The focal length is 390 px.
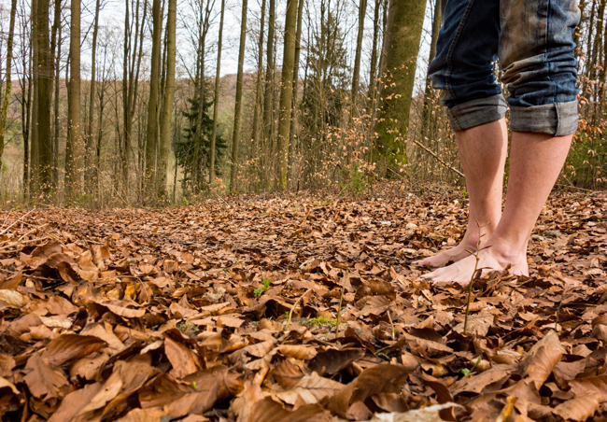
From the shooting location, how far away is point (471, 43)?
70.2 inches

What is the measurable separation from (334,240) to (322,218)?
126cm

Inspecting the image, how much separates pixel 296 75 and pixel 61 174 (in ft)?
28.0

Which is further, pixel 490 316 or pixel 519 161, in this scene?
pixel 519 161

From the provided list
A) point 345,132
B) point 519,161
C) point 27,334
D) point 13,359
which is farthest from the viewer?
point 345,132

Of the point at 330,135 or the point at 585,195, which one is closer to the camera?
the point at 585,195

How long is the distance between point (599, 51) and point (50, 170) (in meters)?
14.7

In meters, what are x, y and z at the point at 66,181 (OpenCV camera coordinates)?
(-6.18, -0.77, 10.16)

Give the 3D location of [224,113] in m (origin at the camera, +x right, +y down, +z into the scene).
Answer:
(-10.30, -12.74, 50.81)

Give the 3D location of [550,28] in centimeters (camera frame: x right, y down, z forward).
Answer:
(90, -67, 142)

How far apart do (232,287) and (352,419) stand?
104 cm

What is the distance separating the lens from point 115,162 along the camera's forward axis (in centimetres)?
1836

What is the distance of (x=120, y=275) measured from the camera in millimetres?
1561

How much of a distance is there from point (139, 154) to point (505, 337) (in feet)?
45.2

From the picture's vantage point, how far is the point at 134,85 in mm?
17250

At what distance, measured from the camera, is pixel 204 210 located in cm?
682

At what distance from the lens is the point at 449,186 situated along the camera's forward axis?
555cm

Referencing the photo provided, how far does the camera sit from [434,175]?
5.76m

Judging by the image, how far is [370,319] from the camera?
125 centimetres

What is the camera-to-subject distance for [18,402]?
0.69 m

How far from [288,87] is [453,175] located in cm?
548

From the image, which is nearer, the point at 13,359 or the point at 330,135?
the point at 13,359

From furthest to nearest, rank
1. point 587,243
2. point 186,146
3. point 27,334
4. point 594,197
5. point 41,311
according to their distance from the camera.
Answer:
point 186,146
point 594,197
point 587,243
point 41,311
point 27,334
